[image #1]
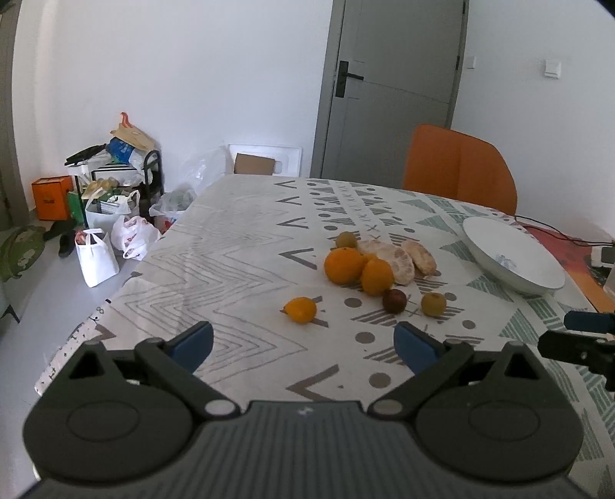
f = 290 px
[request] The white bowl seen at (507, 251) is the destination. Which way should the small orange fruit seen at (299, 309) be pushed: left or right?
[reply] Right.
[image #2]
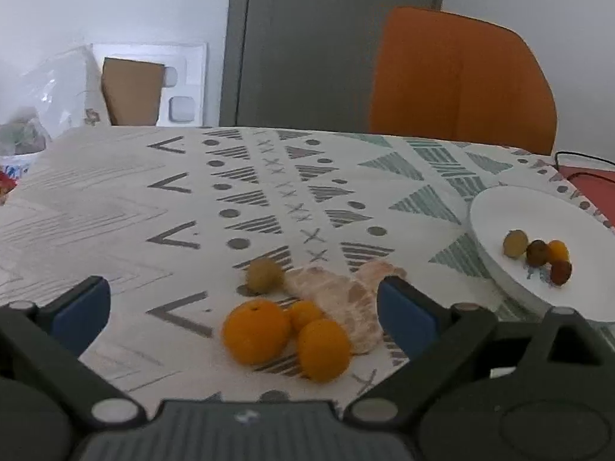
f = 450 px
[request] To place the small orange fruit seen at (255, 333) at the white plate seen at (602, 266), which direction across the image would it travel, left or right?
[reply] Right.
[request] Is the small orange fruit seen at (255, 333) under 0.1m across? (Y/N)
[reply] Y.
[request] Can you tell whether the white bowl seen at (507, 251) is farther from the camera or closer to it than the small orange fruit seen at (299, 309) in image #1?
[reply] Farther.
